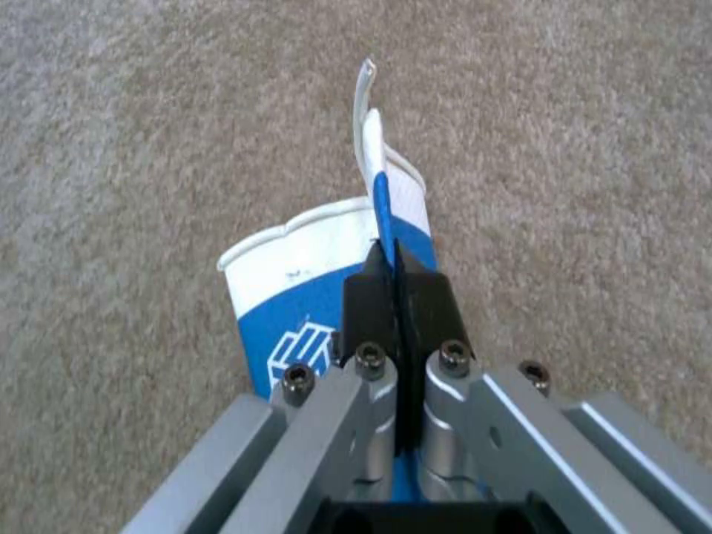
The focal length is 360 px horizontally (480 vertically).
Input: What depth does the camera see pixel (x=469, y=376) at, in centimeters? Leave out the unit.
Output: 9.2
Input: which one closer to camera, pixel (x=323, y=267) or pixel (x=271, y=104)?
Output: pixel (x=323, y=267)
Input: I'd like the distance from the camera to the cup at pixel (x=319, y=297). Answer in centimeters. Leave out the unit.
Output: 16.4
